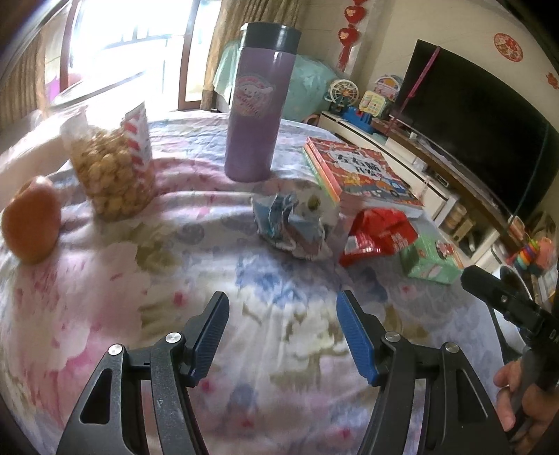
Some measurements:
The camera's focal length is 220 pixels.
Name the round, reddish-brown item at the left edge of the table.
An onion

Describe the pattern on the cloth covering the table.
It has a pink and white floral-looking pattern with scattered small pale marks.

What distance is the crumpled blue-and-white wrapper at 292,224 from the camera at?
18.2 centimetres.

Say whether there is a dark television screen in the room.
Yes, there is a dark television screen on the right side of the room.

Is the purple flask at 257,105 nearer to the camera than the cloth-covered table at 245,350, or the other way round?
The cloth-covered table.

